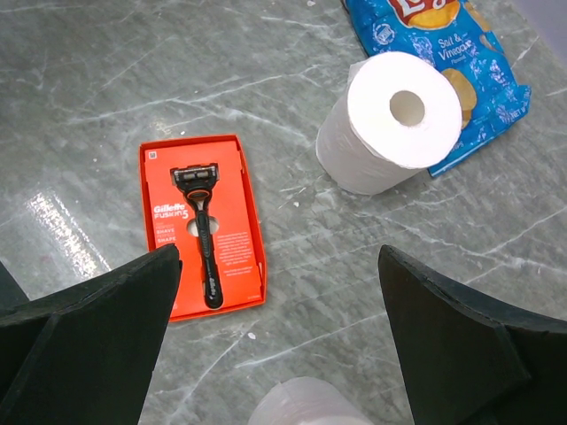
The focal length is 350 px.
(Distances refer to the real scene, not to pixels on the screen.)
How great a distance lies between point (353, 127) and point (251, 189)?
0.116m

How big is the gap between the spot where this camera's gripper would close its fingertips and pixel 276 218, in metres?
0.222

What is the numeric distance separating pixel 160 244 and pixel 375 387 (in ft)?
0.856

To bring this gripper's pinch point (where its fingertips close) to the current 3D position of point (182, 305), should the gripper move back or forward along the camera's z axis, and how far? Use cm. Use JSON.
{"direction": "forward", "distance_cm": 17.6}

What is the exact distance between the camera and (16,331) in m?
0.062

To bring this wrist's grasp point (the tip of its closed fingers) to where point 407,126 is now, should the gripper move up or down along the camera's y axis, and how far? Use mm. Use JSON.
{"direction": "up", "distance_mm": 93}

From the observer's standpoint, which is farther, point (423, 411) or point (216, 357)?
point (216, 357)

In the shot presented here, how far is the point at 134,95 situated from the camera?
365mm

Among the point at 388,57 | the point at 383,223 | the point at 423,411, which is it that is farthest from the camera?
the point at 383,223

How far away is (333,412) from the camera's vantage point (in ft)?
0.830

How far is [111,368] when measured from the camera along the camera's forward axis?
0.094m

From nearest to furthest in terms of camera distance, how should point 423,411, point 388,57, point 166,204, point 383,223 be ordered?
point 423,411 → point 388,57 → point 166,204 → point 383,223

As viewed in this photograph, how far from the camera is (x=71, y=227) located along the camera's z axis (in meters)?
0.329

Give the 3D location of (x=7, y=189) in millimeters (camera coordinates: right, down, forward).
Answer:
(-267, -19, 325)

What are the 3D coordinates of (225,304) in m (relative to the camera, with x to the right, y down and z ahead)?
(-0.062, 0.090, 0.332)

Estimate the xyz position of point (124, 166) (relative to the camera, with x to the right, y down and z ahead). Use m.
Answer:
(-0.167, -0.044, 0.349)

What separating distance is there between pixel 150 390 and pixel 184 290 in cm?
9.5

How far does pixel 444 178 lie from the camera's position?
0.422m

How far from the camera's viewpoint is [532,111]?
471mm

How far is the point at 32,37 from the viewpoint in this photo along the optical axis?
0.355m

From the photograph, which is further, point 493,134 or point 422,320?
point 493,134

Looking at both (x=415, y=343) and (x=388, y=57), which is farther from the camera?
(x=388, y=57)

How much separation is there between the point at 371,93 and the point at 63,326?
0.952 ft

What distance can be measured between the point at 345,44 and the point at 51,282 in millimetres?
412

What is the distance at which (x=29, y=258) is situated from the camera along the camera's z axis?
0.318m

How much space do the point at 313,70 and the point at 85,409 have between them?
15.78 inches

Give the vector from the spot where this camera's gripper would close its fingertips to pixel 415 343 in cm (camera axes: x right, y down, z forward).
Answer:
(4.4, 2.3, -4.3)
